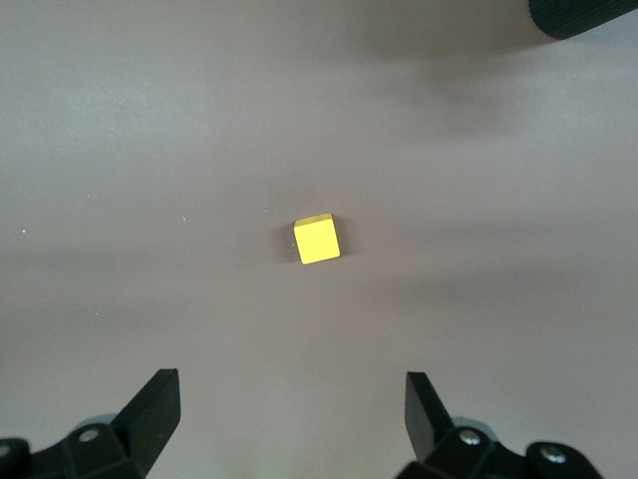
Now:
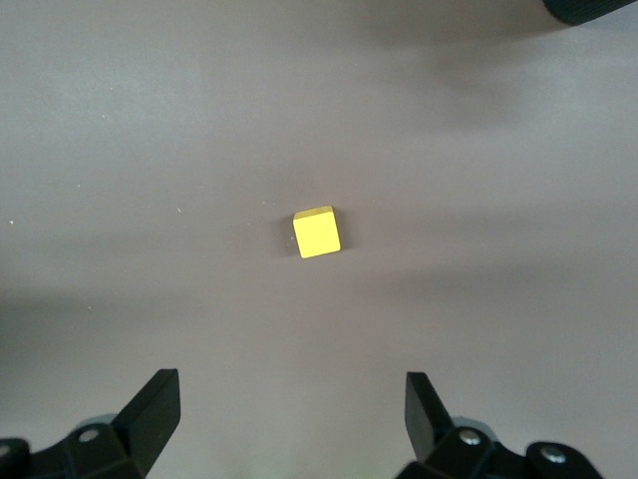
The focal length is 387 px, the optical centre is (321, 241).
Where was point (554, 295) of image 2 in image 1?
[550, 299]
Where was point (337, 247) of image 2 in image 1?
[337, 254]
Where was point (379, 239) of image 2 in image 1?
[378, 246]
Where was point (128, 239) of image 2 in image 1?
[135, 246]
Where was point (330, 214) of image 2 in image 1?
[330, 221]
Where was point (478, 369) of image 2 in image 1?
[476, 372]
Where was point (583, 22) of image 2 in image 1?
[570, 36]
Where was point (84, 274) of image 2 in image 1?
[92, 282]
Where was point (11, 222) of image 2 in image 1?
[23, 231]
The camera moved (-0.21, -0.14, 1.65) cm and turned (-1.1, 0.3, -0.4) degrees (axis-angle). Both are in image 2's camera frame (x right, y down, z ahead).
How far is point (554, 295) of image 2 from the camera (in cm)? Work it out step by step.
In image 1: (550, 299)
Lens distortion: small
Without the rotation = (550, 299) rotated by (1.1, -0.3, 0.4) degrees = (546, 293)
Parallax in x = 546 - 554 = -8 px, too small to triangulate
Estimated depth ≈ 54.5 cm
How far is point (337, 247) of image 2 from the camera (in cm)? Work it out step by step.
In image 1: (337, 254)
Lens distortion: small
Without the rotation = (337, 254) rotated by (1.1, -0.3, 0.4) degrees = (335, 247)
Parallax in x = 335 - 337 = -2 px, too small to triangulate
Estimated depth ≈ 46.9 cm
